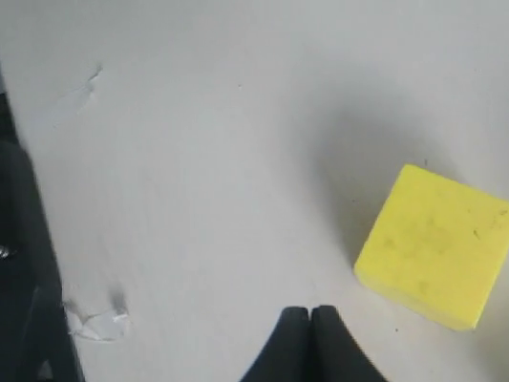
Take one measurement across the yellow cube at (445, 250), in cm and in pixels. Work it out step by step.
Real size ≈ 5.9 cm
Edge pixels: (375, 220), (499, 273)
Apparent size = √((499 − 375)² + (273 − 220)²) = 135 px
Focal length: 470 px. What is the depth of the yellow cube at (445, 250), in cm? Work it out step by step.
Depth = focal length × real size / apparent size = 470 × 5.9 / 135 = 20.5 cm
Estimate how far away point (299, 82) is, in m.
0.326
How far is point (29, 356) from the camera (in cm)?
30.7
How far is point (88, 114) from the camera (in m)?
0.354
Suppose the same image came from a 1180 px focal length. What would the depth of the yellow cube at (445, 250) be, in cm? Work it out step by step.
Depth = focal length × real size / apparent size = 1180 × 5.9 / 135 = 51.6 cm
